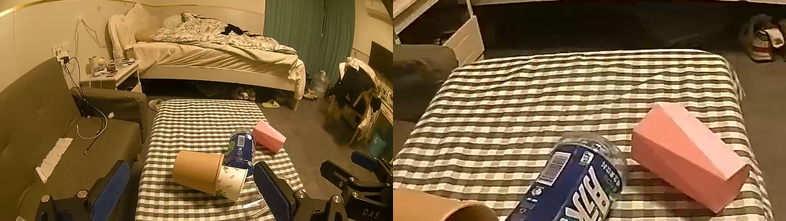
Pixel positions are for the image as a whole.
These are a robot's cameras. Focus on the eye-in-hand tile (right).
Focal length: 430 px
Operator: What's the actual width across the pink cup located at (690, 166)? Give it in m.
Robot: 0.060 m
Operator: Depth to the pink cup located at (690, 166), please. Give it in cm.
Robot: 35.2 cm
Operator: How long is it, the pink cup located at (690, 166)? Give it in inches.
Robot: 4.2 in
